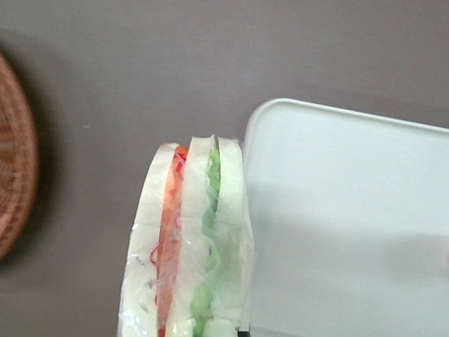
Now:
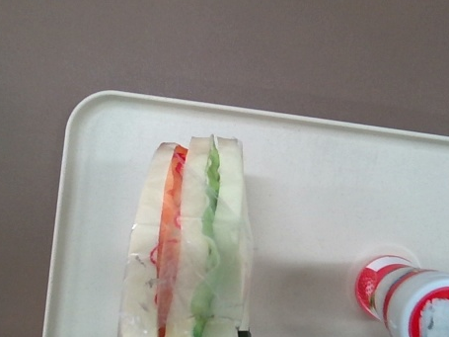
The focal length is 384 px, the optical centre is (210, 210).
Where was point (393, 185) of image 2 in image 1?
out of view
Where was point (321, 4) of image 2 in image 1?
out of view
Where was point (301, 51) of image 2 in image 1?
[433, 73]
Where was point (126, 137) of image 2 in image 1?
[291, 133]
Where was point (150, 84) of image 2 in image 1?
[312, 93]
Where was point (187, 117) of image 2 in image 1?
[338, 120]
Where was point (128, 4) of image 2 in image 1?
[301, 29]
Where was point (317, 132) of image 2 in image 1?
[438, 137]
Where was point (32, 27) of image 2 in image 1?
[224, 44]
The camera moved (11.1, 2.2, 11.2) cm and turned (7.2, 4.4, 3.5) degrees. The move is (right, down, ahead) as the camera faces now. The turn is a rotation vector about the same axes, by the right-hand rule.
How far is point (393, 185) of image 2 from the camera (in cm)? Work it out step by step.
Match in image 1: out of view, so can't triangulate
Depth by eye ≈ 28.6 cm
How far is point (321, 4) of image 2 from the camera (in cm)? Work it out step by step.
Match in image 1: out of view, so can't triangulate
Depth by eye ≈ 28.3 cm
